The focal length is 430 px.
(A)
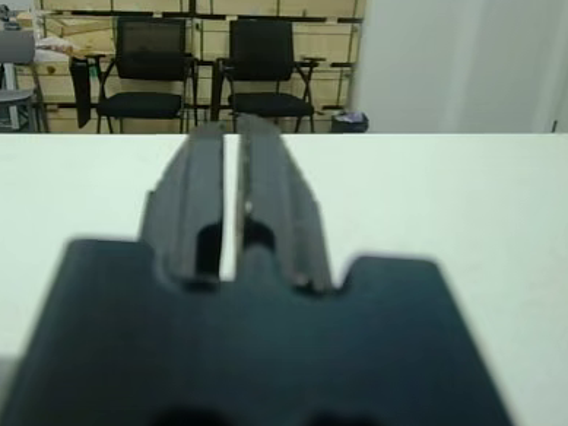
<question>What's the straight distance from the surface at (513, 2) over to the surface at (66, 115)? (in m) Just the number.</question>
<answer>2.57</answer>
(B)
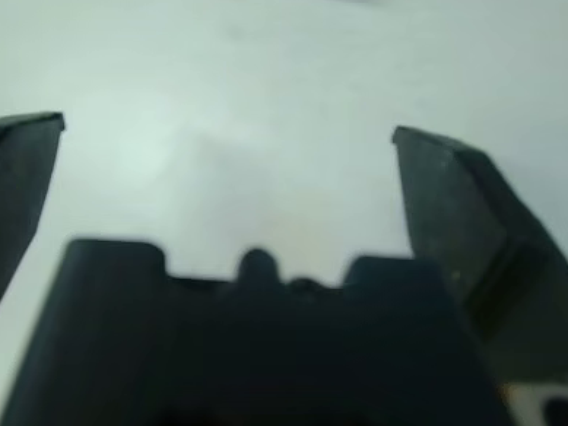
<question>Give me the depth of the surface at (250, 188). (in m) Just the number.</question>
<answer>0.16</answer>
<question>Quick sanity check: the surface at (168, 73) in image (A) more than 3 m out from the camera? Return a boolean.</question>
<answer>False</answer>
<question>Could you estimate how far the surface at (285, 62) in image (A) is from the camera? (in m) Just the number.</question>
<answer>2.52</answer>
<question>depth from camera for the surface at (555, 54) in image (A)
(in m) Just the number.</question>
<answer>2.51</answer>
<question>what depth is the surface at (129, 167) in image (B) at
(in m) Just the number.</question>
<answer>0.16</answer>
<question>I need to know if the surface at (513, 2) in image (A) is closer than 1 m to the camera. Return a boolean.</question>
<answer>False</answer>
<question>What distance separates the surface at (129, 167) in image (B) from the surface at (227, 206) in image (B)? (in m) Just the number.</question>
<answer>0.04</answer>
